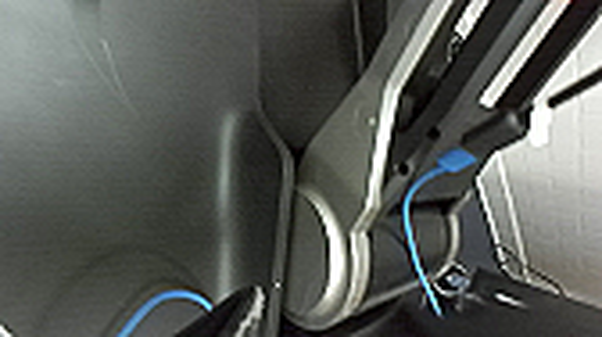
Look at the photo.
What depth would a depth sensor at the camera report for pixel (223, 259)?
around 26.0 centimeters
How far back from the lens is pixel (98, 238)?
around 20.3 centimeters
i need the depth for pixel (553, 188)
around 100.2 centimeters
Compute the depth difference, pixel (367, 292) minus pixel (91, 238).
around 4.1 centimeters
